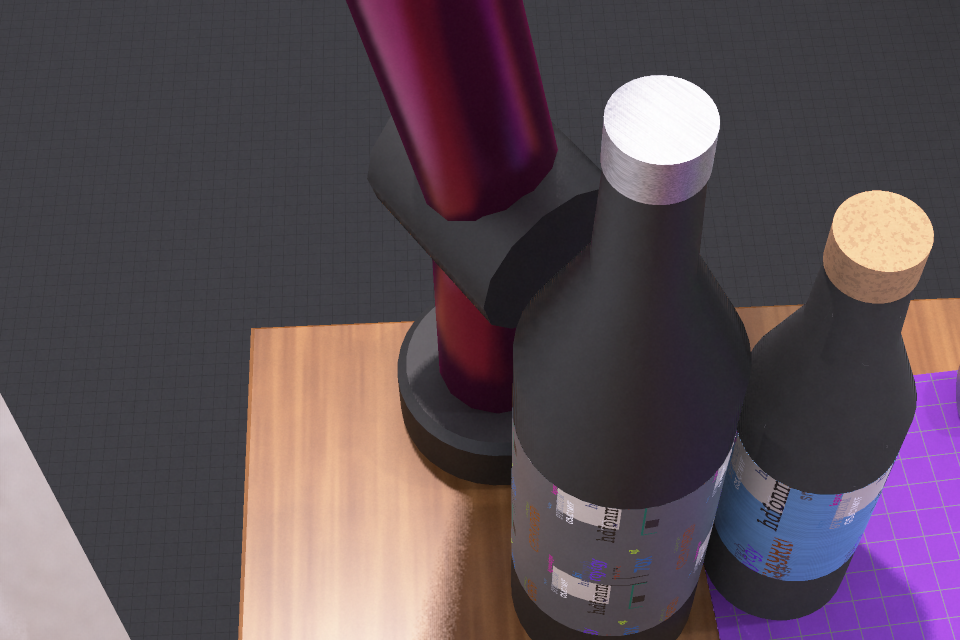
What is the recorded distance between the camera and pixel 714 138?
409 mm

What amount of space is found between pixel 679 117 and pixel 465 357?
0.802ft

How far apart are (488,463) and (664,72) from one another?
1462 mm

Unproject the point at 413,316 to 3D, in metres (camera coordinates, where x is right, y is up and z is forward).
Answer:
(-0.078, 0.004, 1.866)

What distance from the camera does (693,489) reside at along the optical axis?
52.1 cm

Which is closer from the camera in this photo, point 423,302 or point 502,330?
point 502,330

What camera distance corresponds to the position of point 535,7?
6.983ft

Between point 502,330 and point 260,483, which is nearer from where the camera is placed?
point 502,330

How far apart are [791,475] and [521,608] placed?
0.142 meters

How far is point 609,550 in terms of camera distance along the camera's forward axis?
547mm

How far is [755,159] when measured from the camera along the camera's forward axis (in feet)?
6.512

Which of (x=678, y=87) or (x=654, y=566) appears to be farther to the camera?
(x=654, y=566)

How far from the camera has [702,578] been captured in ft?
2.190

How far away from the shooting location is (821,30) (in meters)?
2.100

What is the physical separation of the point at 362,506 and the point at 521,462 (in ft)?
0.533

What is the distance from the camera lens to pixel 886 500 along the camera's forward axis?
26.95 inches

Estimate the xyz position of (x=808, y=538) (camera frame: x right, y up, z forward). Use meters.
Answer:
(0.121, -0.081, 0.589)
